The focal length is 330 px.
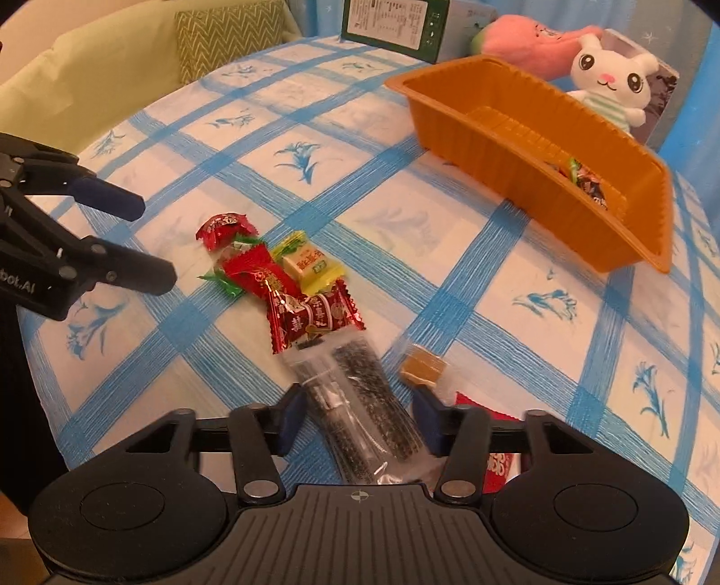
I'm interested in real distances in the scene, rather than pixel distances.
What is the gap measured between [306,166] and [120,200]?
15.7 centimetres

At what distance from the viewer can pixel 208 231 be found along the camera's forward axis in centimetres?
20.9

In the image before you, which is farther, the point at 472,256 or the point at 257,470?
the point at 472,256

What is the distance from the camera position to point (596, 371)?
191 millimetres

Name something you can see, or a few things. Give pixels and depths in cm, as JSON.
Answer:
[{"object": "patterned cushion", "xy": [224, 35], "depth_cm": 79.6}]

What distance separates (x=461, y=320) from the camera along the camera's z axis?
0.205 m

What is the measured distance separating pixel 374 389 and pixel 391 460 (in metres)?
0.035

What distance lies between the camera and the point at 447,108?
0.222 meters

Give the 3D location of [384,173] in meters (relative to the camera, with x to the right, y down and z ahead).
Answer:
(0.022, -0.118, 0.272)

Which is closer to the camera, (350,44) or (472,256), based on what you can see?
(472,256)

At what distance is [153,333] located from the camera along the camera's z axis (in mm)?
185

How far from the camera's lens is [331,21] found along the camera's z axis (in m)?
0.962

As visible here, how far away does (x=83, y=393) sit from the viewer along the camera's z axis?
15.8 centimetres

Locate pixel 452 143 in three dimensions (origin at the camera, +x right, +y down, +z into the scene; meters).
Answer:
(0.080, -0.145, 0.258)

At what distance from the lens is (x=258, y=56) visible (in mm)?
415

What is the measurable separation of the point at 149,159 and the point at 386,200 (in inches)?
9.86

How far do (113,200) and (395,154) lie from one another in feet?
0.785

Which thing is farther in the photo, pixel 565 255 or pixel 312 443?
pixel 565 255
